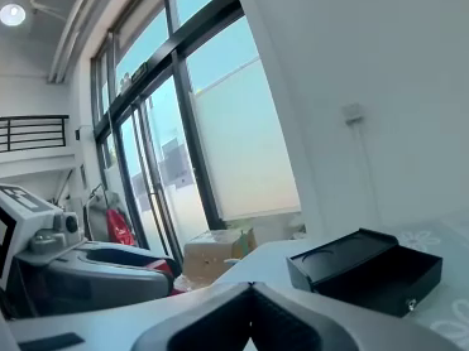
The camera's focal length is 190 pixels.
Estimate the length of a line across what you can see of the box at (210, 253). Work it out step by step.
Actual size ≈ 53.9 cm
Endpoints: (184, 275), (242, 228)
Apparent size = √((242 - 184)² + (275 - 228)²) = 75 px
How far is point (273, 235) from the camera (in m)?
1.667
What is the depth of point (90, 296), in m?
0.104
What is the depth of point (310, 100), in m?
0.890
